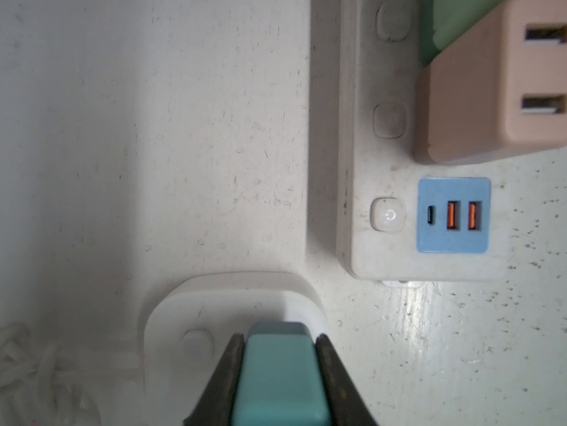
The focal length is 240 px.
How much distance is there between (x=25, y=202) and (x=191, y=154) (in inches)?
4.40

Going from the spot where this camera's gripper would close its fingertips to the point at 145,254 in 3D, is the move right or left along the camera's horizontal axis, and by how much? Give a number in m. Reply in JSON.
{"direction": "left", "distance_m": 0.085}

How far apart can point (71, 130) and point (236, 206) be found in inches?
4.42

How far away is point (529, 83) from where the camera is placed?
0.068 metres

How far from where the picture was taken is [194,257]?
150mm

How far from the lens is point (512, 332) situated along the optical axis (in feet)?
0.496

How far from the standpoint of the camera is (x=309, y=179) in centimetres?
14.6

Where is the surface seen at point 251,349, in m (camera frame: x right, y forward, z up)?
(-0.011, 0.081, -0.043)

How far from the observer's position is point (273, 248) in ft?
0.490

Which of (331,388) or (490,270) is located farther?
(490,270)

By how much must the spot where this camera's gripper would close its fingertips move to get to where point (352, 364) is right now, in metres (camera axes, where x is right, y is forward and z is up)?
(0.046, 0.059, -0.041)

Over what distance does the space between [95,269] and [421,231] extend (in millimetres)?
192

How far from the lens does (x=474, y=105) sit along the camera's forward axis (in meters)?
0.079

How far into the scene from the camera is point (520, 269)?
148 mm

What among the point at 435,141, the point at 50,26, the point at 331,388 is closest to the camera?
the point at 331,388

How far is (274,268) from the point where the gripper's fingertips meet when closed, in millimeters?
58

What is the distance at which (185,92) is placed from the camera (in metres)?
0.143

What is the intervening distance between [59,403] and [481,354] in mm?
275

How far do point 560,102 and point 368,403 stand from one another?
169 mm

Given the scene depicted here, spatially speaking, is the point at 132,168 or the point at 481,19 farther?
the point at 132,168

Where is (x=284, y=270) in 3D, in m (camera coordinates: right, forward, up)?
(0.000, 0.150, -0.033)

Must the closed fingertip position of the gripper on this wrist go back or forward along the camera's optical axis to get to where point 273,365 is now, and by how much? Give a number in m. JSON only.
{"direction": "back", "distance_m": 0.020}

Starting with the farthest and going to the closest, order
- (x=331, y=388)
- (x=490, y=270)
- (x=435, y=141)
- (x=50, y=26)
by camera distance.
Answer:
(x=50, y=26)
(x=490, y=270)
(x=435, y=141)
(x=331, y=388)

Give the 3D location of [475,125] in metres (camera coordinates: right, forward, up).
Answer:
(0.062, 0.078, 0.027)

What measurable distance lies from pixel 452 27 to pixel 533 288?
0.152m

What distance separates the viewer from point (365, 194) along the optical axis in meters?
0.116

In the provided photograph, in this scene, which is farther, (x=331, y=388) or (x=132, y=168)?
(x=132, y=168)
